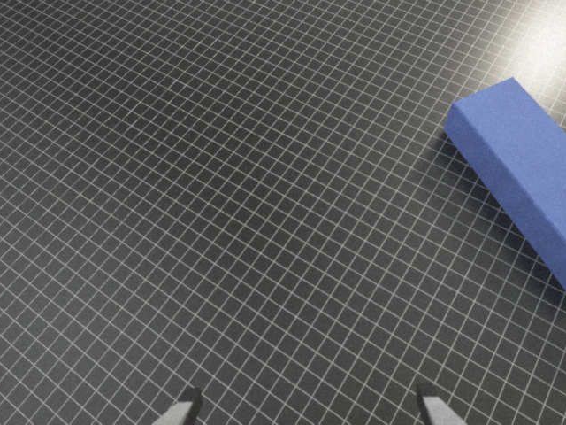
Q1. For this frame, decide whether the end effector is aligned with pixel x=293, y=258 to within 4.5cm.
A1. yes

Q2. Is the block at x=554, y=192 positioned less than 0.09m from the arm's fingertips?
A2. no

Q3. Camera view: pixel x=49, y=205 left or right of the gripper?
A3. left

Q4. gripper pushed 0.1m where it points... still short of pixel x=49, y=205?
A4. yes

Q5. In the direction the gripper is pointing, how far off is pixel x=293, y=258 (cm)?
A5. 12.5

